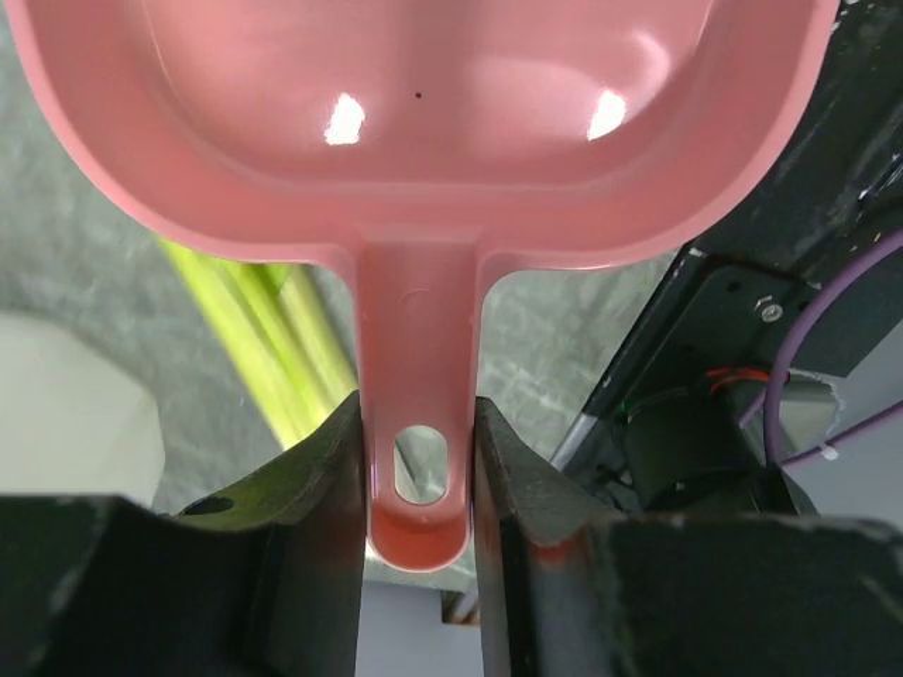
Please determine how far apart the pink dustpan at column 428, row 148 and the handle at column 415, row 288 are. [centimeters]
Answer: About 3 cm.
How far away does the handle at column 415, row 288 sit from the point where this was shot? [centimeters]
Answer: 11 cm, roughly.
What's the distance to the pink dustpan at column 428, row 148 from the camera position? [centimeters]
Answer: The depth is 12 cm.
